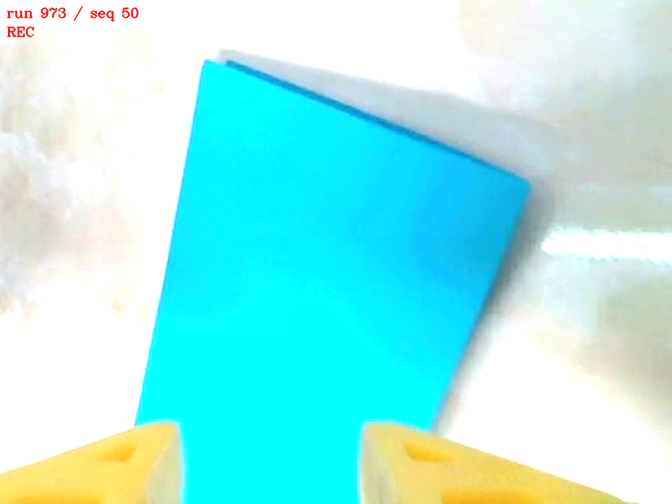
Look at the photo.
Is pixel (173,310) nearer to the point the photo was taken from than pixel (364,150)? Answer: no
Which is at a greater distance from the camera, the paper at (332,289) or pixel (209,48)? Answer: I think pixel (209,48).
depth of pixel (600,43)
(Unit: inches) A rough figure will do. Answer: Pixel (600,43) sits about 4 inches away.
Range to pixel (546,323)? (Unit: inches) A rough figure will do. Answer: Depth: 5 inches.
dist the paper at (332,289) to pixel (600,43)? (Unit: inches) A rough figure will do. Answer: I'd say 3 inches.
